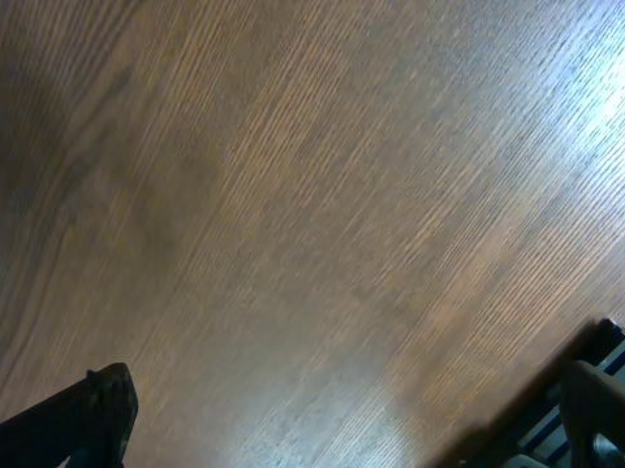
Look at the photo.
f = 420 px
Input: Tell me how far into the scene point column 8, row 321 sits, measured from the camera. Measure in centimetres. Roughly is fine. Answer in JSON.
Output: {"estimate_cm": 31}
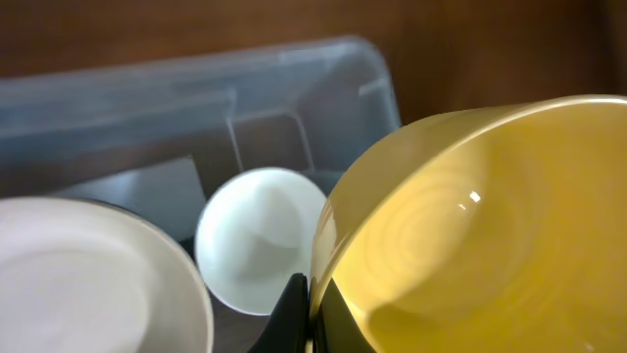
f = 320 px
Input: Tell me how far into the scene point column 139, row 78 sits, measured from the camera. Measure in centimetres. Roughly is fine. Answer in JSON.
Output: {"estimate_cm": 16}
